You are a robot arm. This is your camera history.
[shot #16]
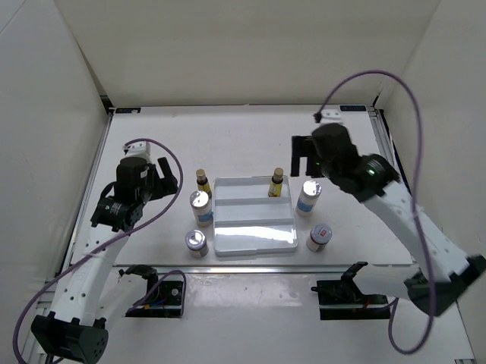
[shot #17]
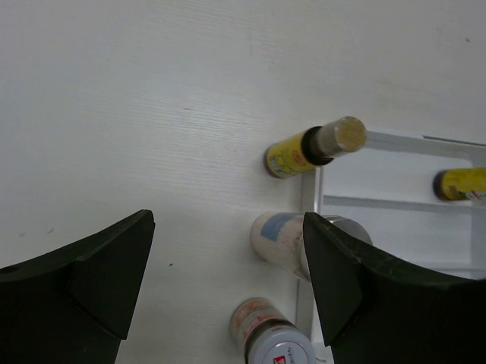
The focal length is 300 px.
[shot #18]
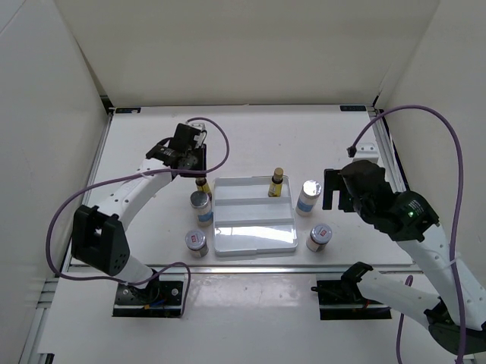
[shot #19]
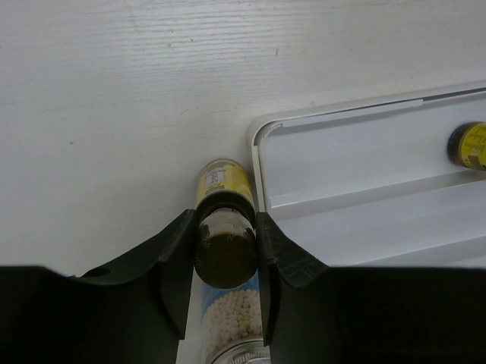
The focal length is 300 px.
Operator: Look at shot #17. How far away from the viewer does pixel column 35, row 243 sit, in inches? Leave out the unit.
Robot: 12.0
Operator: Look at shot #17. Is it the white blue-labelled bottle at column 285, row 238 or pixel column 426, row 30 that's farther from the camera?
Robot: pixel column 426, row 30
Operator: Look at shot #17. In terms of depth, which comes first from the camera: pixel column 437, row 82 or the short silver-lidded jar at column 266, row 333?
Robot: short silver-lidded jar at column 266, row 333
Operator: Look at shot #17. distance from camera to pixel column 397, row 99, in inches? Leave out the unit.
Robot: 16.3
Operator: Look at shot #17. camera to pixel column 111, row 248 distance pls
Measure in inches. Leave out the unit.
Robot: 4.0
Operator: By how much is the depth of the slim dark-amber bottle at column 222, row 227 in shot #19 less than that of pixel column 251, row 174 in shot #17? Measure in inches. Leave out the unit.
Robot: 9.1
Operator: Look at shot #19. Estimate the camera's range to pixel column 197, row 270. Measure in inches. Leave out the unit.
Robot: 5.1
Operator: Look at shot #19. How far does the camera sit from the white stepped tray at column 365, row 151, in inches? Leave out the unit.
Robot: 11.0
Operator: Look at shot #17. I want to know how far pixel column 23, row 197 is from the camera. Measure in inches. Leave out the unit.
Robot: 12.0
